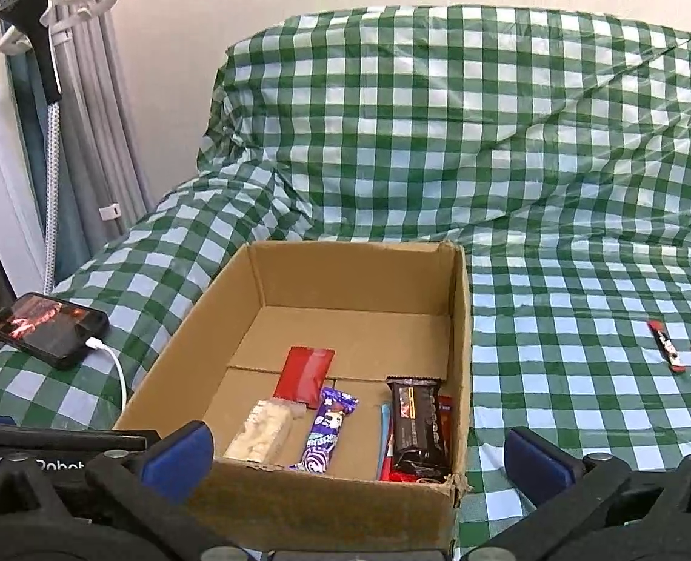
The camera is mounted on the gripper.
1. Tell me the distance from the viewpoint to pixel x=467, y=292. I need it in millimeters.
443 mm
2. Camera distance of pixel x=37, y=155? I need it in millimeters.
815 mm
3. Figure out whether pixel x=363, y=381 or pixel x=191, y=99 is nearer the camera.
pixel x=363, y=381
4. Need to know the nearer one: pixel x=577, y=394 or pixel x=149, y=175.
pixel x=577, y=394
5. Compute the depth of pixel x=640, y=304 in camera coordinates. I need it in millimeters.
581 mm
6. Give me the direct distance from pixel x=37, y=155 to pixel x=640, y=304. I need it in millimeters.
1199 mm
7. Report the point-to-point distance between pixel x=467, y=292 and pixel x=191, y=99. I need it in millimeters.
870 mm
